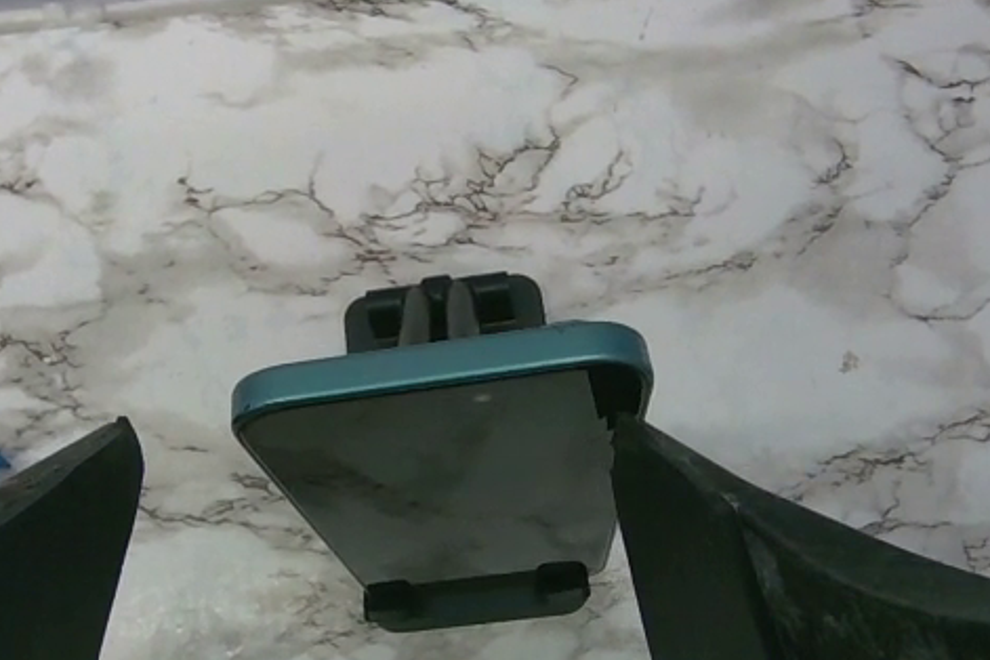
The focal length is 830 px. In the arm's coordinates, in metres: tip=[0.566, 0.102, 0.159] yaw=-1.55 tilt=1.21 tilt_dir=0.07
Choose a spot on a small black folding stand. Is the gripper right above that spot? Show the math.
Small black folding stand: pixel (478, 597)
Spot straight below the gripper: (373, 443)
Offset right in the picture ≈ 0.011 m
Offset up in the picture ≈ -0.024 m
Picture right, in the arm's axes = (cos(yaw), sin(yaw)) = (cos(-1.55), sin(-1.55)) = (0.021, -1.000)
Picture up, in the arm's axes = (-sin(yaw), cos(yaw)) = (1.000, 0.021)
Move = offset right × picture right + offset up × picture up = 0.011 × (0.021, -1.000) + (-0.024) × (1.000, 0.021) = (-0.024, -0.012) m
Goal = tip + move = (0.566, 0.102) + (-0.024, -0.012) = (0.542, 0.090) m
Distance to move = √((-0.024)² + (-0.012)²) = 0.027 m
Lined up (within 0.02 m)? 0.027 ≥ 0.02, so no
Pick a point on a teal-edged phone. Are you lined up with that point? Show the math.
Teal-edged phone: pixel (457, 446)
Spot straight below the gripper: (373, 443)
Offset right in the picture ≈ 0.014 m
Offset up in the picture ≈ 0.000 m
Picture right, in the arm's axes = (cos(yaw), sin(yaw)) = (cos(-1.55), sin(-1.55)) = (0.021, -1.000)
Picture up, in the arm's axes = (-sin(yaw), cos(yaw)) = (1.000, 0.021)
Move = offset right × picture right + offset up × picture up = 0.014 × (0.021, -1.000) + 0.000 × (1.000, 0.021) = (0.000, -0.014) m
Goal = tip + move = (0.566, 0.102) + (0.000, -0.014) = (0.566, 0.088) m
Distance to move = √(0.000² + (-0.014)²) = 0.014 m
Lined up (within 0.02 m)? 0.014 < 0.02, so yes
